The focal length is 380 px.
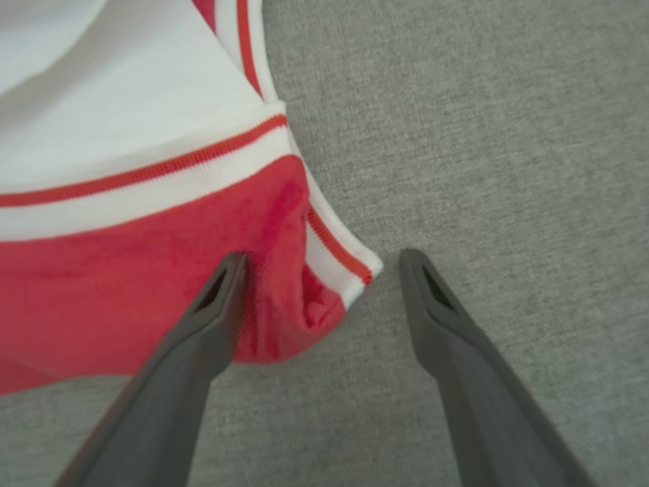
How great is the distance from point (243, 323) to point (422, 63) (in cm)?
9.2

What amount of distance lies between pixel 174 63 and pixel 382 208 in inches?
3.08

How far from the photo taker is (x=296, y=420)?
0.098 meters

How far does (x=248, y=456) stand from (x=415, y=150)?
0.094 m

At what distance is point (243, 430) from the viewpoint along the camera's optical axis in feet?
0.322

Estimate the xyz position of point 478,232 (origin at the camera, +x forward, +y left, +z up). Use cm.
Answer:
(10.3, -4.1, 0.3)

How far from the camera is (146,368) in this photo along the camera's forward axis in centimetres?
6.9

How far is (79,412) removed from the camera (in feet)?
0.331

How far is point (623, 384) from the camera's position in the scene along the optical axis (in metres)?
0.096

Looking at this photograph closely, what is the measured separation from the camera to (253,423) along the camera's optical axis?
0.098m

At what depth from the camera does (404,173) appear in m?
0.107

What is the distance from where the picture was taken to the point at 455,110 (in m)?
0.109

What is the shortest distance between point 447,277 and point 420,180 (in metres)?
0.028

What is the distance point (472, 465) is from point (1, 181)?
143mm

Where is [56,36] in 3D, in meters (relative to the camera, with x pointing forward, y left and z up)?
(0.112, 0.086, 0.066)

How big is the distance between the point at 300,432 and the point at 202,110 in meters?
0.094

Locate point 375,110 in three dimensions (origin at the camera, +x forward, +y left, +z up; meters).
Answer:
(0.111, -0.015, 0.039)

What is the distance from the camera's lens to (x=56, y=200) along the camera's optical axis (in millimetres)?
106
